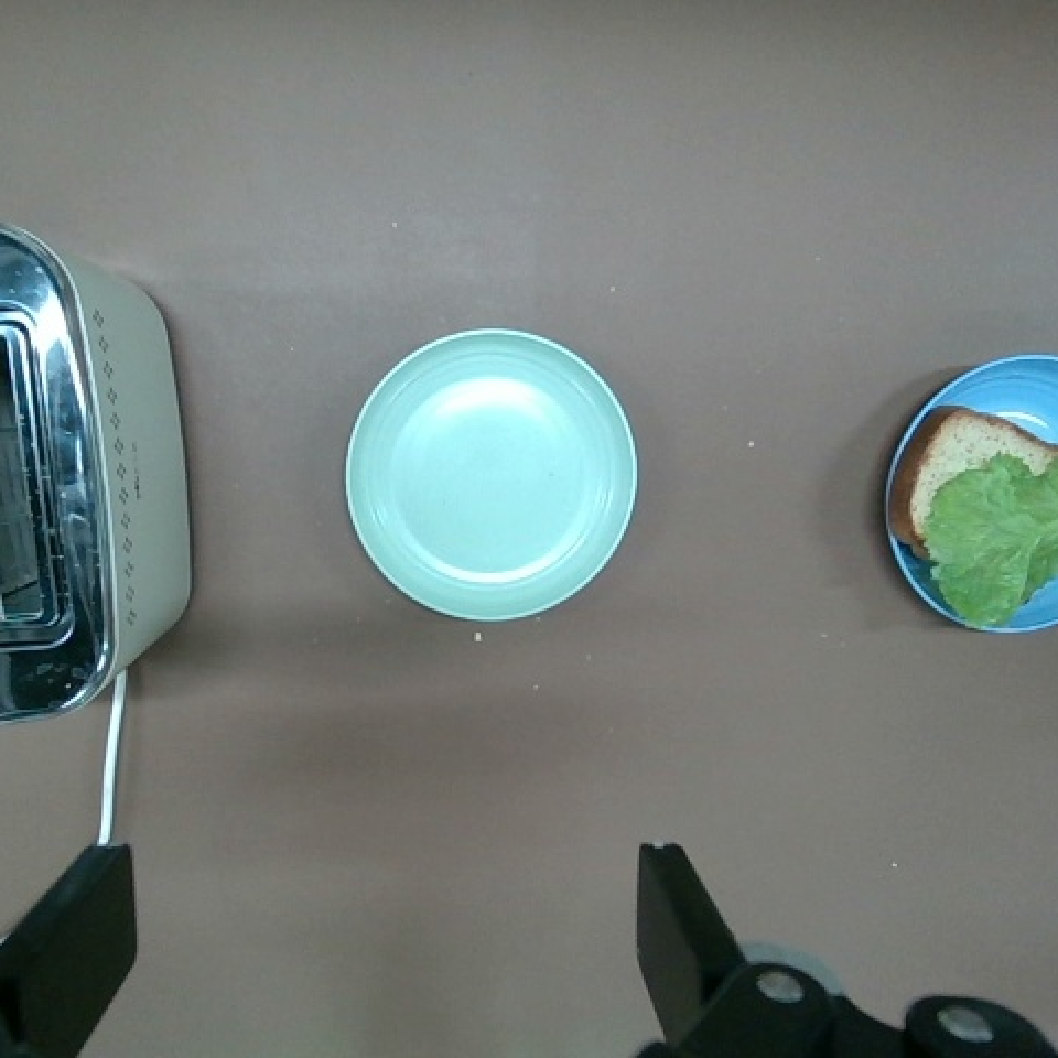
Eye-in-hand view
1. A curtain drawn sideways across the camera's view hides the toaster at (27, 358) sooner than the lettuce at (1006, 523). Was it drawn from the right or left?
1. left
2. right
1. left
2. If I add a logo on one half, which half keeps it off the toaster at (27, 358), right or left?
1. right
2. left
1. right
3. Taking image rows numbered from the top, is the row of the lettuce at (1006, 523) minus the row of the toaster at (27, 358) positive or negative?
1. positive
2. negative
1. positive
4. If something struck the lettuce at (1006, 523) on its left as seen in the photo, would the lettuce at (1006, 523) move toward the edge or the middle of the frame?
1. the edge
2. the middle
1. the edge
